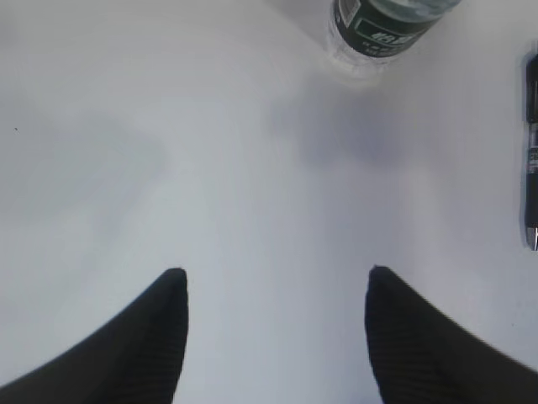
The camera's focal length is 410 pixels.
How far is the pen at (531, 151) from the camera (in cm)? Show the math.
Real size ≈ 12.7 cm
Edge pixels: (531, 60), (531, 247)
Size in pixels = 247 − 60 = 187 px
Distance from the camera = focal length × real size / size in pixels = 410 × 12.7 / 187 = 27.8 cm
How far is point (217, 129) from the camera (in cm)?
27.1
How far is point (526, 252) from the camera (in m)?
0.28
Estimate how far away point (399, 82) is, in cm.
27.9
